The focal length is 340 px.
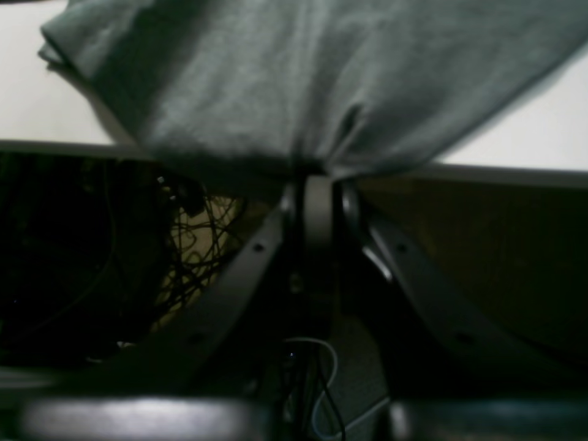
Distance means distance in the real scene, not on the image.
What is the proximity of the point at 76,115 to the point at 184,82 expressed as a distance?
1.90 inches

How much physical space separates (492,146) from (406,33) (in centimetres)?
4.4

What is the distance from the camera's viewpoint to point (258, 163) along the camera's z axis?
10.4cm

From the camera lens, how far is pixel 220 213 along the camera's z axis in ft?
3.473

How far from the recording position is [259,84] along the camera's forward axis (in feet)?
0.362

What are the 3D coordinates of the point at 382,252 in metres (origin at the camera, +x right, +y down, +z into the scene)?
(0.021, 0.007, 0.077)

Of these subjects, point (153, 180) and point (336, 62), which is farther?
point (153, 180)

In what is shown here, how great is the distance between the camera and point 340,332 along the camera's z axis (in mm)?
808

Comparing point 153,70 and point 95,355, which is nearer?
point 153,70

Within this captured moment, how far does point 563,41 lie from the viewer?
0.093 m

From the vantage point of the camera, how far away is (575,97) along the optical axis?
89 mm

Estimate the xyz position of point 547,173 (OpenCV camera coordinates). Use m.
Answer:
(0.069, -0.013, 0.085)

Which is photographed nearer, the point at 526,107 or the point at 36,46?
the point at 526,107

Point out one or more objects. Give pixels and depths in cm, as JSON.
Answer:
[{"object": "sleeve", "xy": [301, 122], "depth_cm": 10.1}]

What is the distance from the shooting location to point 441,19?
0.102 meters

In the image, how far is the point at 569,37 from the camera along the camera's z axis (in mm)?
93

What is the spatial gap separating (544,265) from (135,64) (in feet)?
2.864

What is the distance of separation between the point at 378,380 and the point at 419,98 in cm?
78.9
